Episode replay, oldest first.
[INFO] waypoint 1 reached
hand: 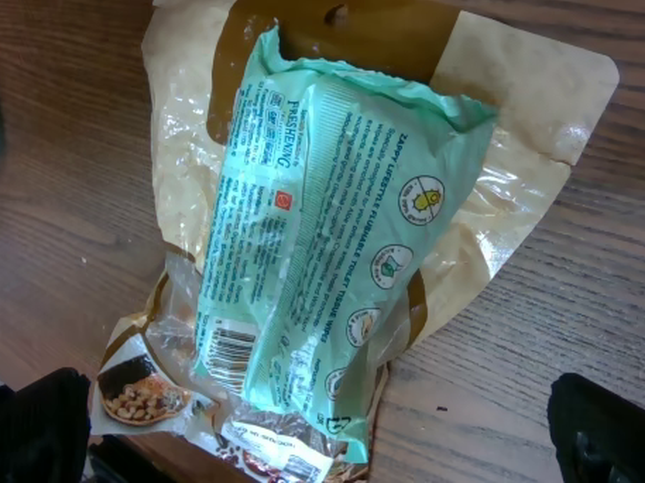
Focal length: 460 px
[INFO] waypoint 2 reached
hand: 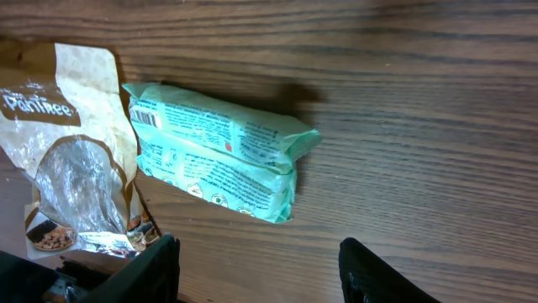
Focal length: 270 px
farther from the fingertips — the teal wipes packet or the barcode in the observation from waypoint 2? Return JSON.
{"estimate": "barcode"}
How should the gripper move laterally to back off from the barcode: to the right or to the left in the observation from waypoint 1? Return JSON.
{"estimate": "right"}
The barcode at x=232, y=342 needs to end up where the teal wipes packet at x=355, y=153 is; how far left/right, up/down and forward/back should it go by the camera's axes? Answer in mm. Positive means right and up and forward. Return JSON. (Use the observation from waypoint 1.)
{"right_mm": 39, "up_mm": 57, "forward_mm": -30}
